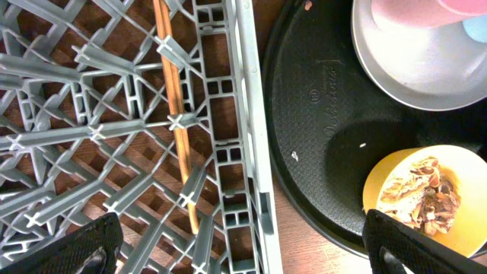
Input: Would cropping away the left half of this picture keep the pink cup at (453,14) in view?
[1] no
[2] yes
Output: 2
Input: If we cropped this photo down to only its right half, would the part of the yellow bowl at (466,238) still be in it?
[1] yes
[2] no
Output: 1
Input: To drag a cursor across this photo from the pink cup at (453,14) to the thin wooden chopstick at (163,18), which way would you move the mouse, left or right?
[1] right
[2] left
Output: 2
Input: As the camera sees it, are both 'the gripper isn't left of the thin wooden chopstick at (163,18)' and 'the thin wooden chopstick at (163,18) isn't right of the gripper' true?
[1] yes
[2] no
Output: 1
